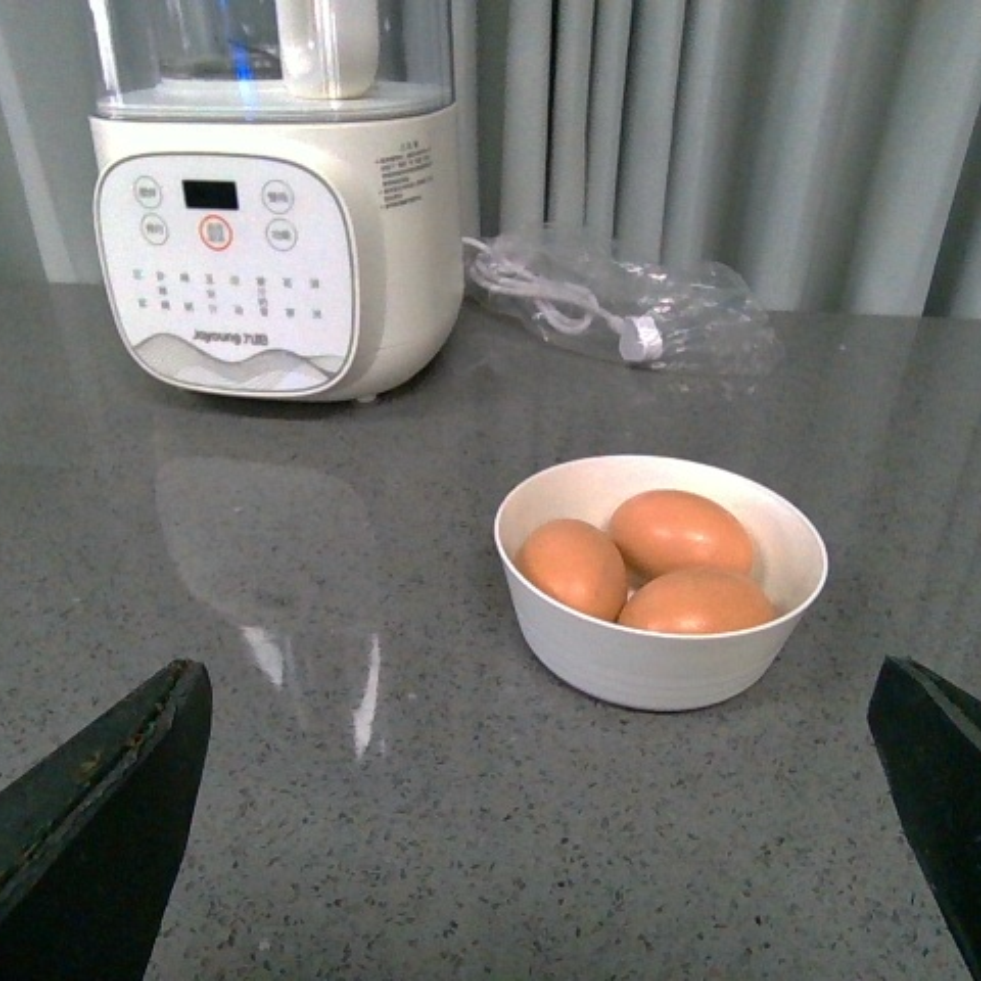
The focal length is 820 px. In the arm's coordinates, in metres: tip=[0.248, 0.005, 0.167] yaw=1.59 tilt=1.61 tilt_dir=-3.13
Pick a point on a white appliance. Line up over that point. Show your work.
White appliance: at (278, 234)
Going straight down, the gripper lands: below the image
Gap right in the image ≈ -0.100 m
Gap up in the image ≈ 0.357 m
Image right, in the arm's axes = (cos(yaw), sin(yaw)) = (cos(1.59), sin(1.59)) = (-0.019, 1.000)
Image up, in the arm's axes = (-sin(yaw), cos(yaw)) = (-1.000, -0.019)
Move = gap right · image right + gap up · image up = -0.100 · (-0.019, 1.000) + 0.357 · (-1.000, -0.019) = (-0.355, -0.107) m
New position = tip + move = (0.248, 0.005) + (-0.355, -0.107) = (-0.107, -0.102) m
Distance to move = √((-0.355)² + (-0.107)²) = 0.371 m
Lined up before moving (within 0.02 m)? 0.371 ≥ 0.02, so no
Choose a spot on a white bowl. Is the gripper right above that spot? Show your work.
White bowl: at (663, 655)
Going straight down, the gripper lands: below the image
Gap right in the image ≈ 0.054 m
Gap up in the image ≈ 0.125 m
Image right, in the arm's axes = (cos(yaw), sin(yaw)) = (cos(1.59), sin(1.59)) = (-0.019, 1.000)
Image up, in the arm's axes = (-sin(yaw), cos(yaw)) = (-1.000, -0.019)
Move = gap right · image right + gap up · image up = 0.054 · (-0.019, 1.000) + 0.125 · (-1.000, -0.019) = (-0.126, 0.052) m
New position = tip + move = (0.248, 0.005) + (-0.126, 0.052) = (0.122, 0.057) m
Distance to move = √((-0.126)² + 0.052²) = 0.136 m
Lined up (within 0.02 m)? 0.136 ≥ 0.02, so no
